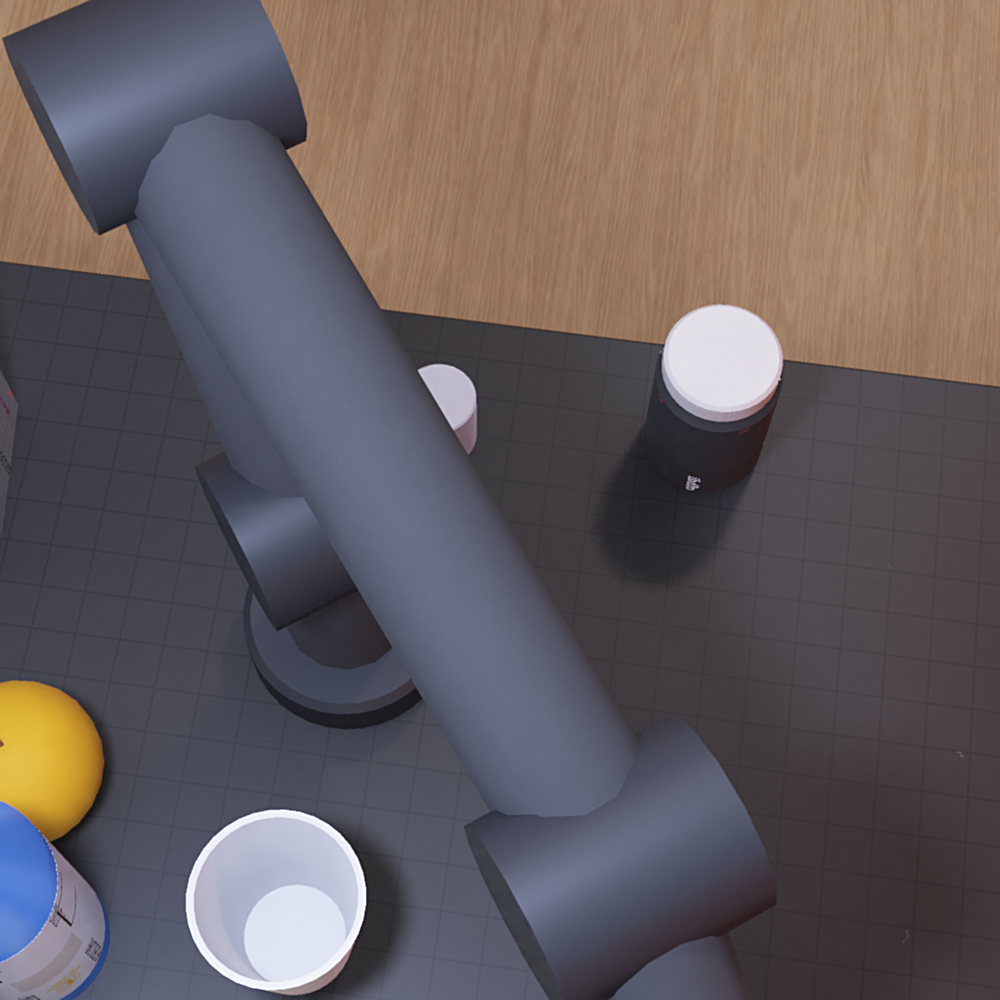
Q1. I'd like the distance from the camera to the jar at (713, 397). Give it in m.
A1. 0.946 meters

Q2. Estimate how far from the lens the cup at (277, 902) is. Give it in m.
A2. 0.955 meters

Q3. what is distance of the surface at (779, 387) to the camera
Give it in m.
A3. 0.969 meters

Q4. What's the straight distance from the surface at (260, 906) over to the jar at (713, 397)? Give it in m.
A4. 0.320 meters

